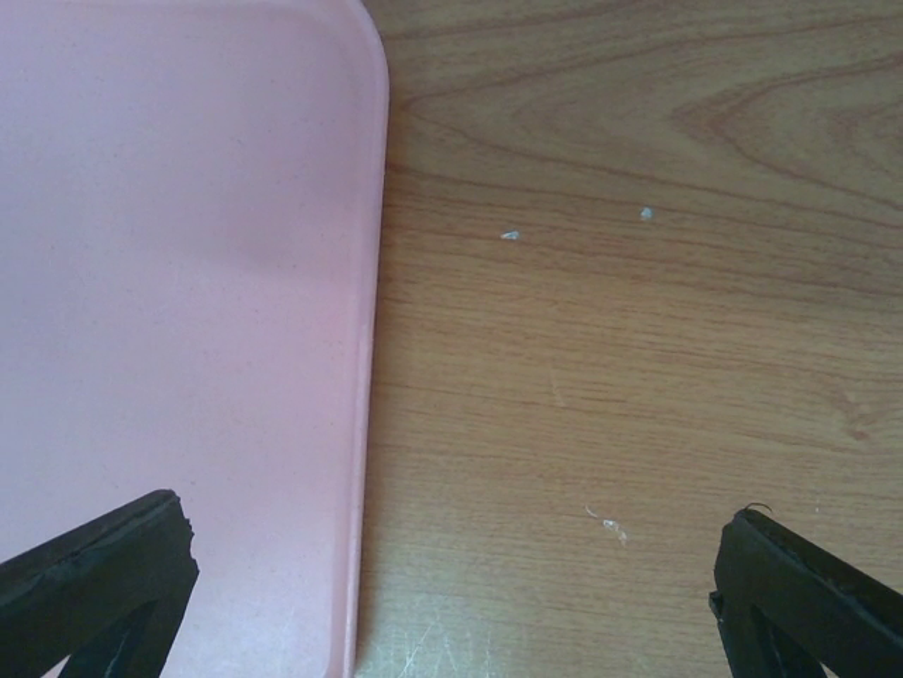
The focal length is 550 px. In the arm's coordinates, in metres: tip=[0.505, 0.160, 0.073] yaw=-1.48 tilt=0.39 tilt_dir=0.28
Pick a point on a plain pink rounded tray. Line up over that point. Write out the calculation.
Plain pink rounded tray: at (192, 144)
Spot straight below the gripper: (476, 447)
Error right in the picture ~ -0.078 m
Error up in the picture ~ 0.083 m
Picture right, in the arm's axes = (cos(yaw), sin(yaw)) = (cos(-1.48), sin(-1.48)) = (0.091, -0.996)
Picture up, in the arm's axes = (-sin(yaw), cos(yaw)) = (0.996, 0.091)
Move = error right * picture right + error up * picture up = -0.078 * (0.091, -0.996) + 0.083 * (0.996, 0.091) = (0.076, 0.085) m
Target = tip + move = (0.505, 0.160) + (0.076, 0.085) = (0.581, 0.245) m
Distance to move = sqrt(0.076**2 + 0.085**2) = 0.114 m
Lined up before moving (within 0.02 m)? 0.114 >= 0.02, so no
